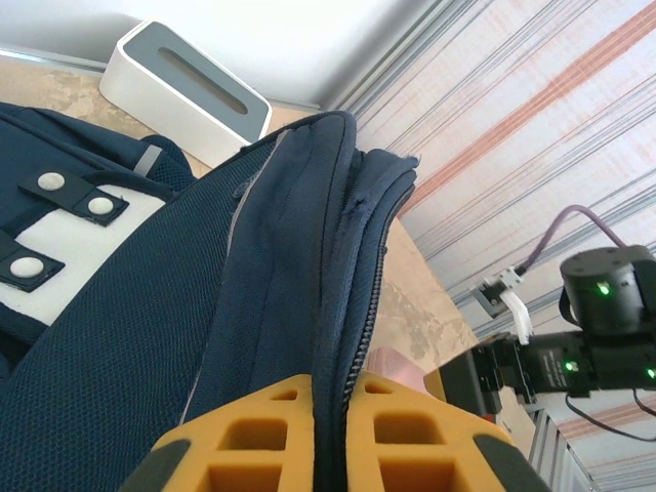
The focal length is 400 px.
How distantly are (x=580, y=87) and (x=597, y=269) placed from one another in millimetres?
445

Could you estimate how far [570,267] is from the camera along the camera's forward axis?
0.36 metres

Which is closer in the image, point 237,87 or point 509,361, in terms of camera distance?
point 509,361

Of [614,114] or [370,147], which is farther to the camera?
[370,147]

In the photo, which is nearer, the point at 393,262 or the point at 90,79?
the point at 90,79

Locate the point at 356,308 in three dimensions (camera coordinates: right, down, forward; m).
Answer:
(0.007, 0.013, 0.081)

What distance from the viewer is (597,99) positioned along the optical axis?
24.67 inches

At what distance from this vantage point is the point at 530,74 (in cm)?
67.1

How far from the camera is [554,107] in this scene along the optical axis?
2.165ft

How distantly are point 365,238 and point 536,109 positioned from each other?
2.372 feet

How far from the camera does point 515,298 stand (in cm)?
40.2

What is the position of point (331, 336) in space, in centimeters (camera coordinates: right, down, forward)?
(0.2, 1.8, 7.8)

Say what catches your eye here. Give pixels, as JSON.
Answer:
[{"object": "navy fabric", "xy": [154, 308]}]

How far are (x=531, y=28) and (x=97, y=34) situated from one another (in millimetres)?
654

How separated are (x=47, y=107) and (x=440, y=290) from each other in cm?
63.3

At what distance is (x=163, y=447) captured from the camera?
62mm

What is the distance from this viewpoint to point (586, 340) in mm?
351

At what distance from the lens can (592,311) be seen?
1.094 feet
